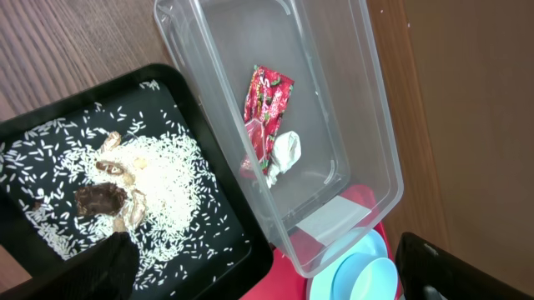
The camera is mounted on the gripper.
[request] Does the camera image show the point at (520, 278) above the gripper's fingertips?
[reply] No.
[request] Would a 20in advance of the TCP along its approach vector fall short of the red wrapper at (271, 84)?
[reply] No.
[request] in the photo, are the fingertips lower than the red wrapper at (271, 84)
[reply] Yes.
